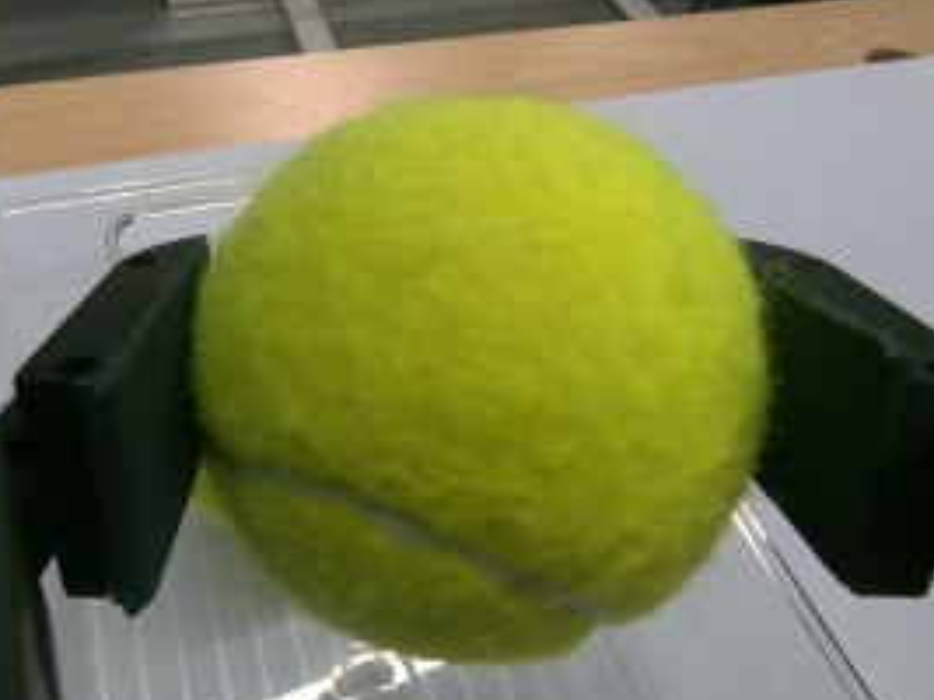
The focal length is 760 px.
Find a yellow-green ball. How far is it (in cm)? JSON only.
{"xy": [480, 372], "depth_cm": 7.5}
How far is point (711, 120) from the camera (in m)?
0.393
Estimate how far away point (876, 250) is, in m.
0.340
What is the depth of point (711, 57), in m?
0.475
